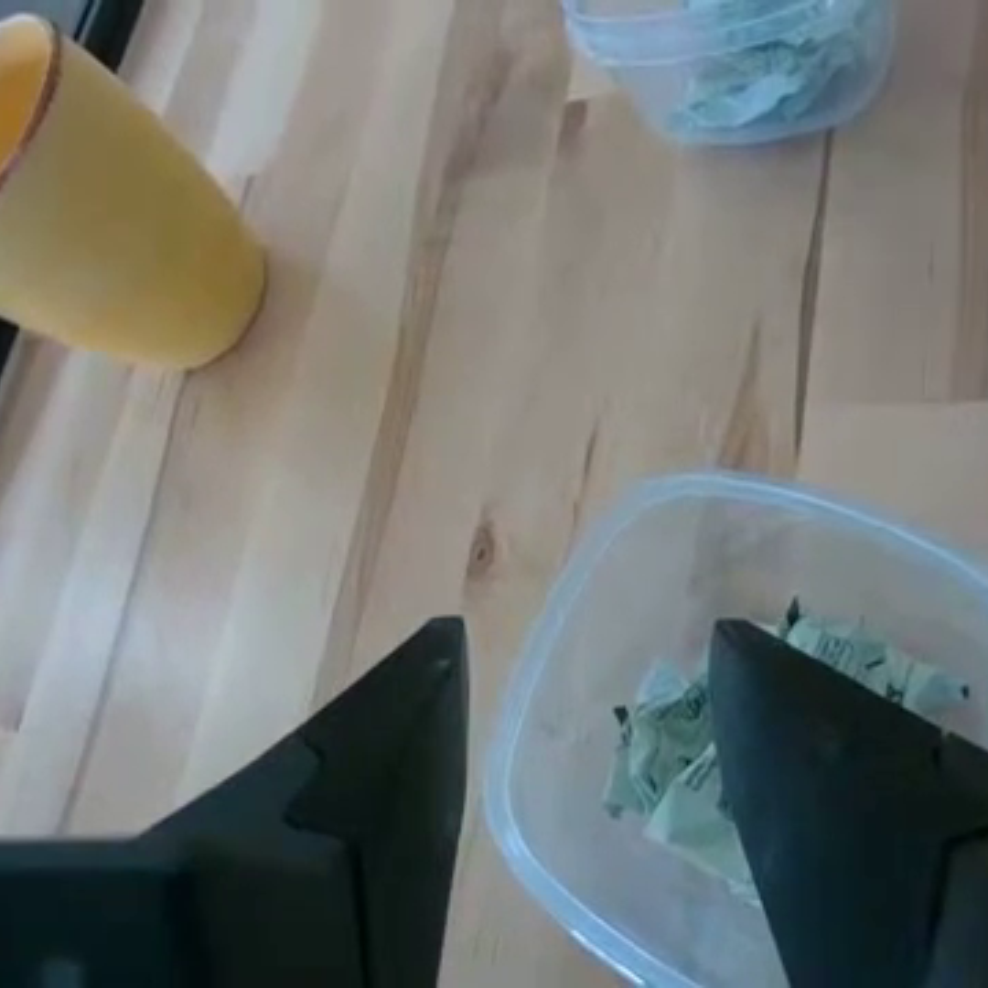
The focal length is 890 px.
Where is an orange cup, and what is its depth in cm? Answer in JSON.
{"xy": [48, 207], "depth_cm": 25.1}
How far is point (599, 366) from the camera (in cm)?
25.2
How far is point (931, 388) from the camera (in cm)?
20.6
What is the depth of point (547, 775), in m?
0.218
